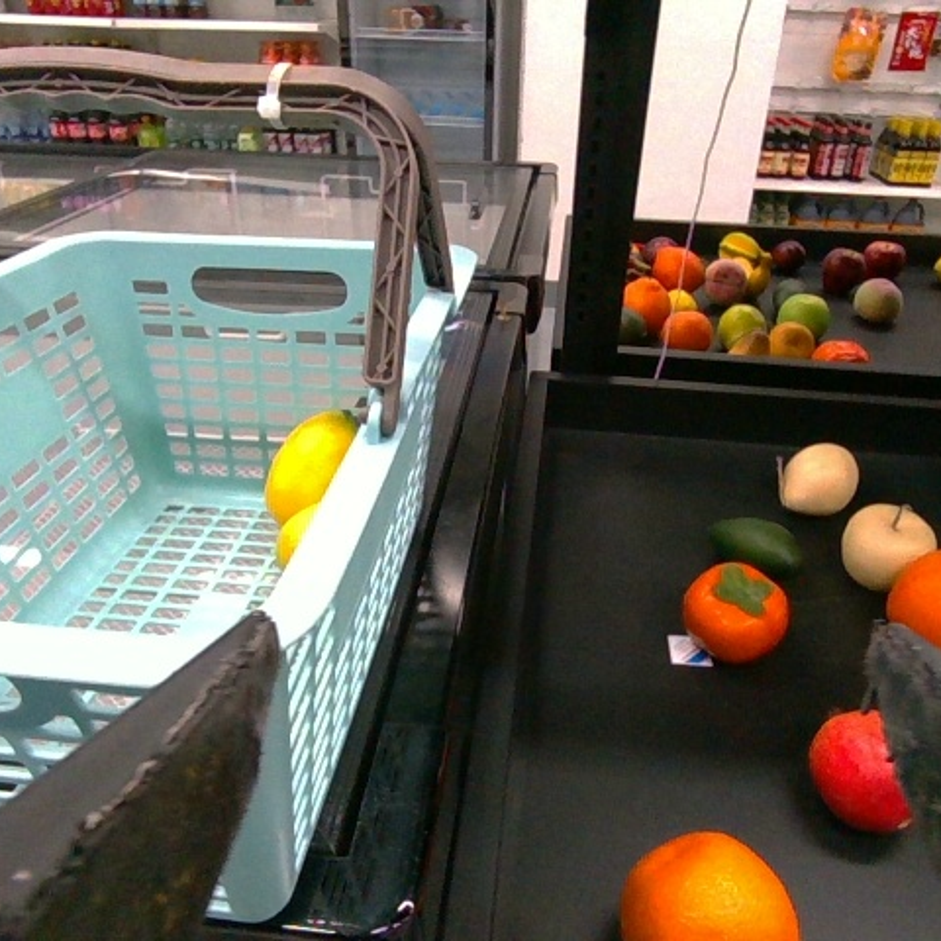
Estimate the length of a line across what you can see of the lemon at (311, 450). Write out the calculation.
Physical size ≈ 8.1 cm
Opposite edges: (275, 517), (335, 409)
Size in pixels = √((335 − 275)² + (517 − 409)²) = 124 px
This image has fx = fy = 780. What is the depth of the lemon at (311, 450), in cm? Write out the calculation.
Distance = focal length × physical size / size in pixels = 780 × 8.1 / 124 = 51.0 cm
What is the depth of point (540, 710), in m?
0.620
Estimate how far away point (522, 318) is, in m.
0.930
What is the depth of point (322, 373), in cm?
54.8
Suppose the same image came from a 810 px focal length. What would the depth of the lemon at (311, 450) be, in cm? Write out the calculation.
Distance = focal length × physical size / size in pixels = 810 × 8.1 / 124 = 52.9 cm
